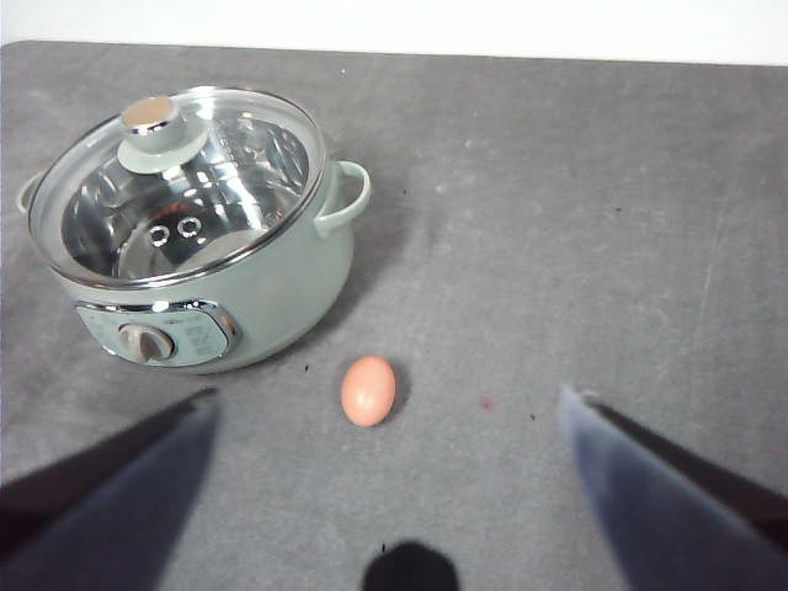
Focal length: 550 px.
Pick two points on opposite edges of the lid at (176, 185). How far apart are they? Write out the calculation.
True size ≈ 23.3 cm
Edges: (43, 252), (310, 119)
Size in pixels = √((310 − 43)² + (252 − 119)²) = 298 px
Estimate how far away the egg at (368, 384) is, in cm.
44.0
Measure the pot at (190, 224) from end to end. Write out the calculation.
True size ≈ 22.1 cm
Edges: (77, 307), (326, 152)
Size in pixels = √((326 − 77)² + (307 − 152)²) = 293 px
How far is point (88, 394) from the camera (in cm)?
49.1
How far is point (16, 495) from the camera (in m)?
0.08
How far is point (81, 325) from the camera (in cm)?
54.1
